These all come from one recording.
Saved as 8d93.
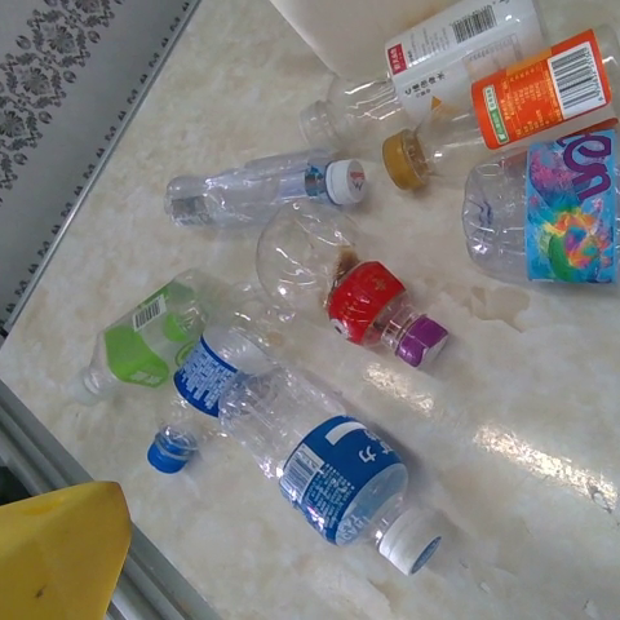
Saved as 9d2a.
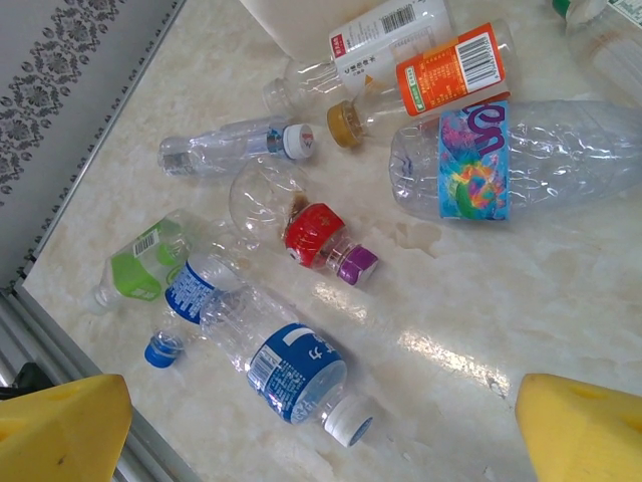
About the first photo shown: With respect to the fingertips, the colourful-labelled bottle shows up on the right side of the frame.
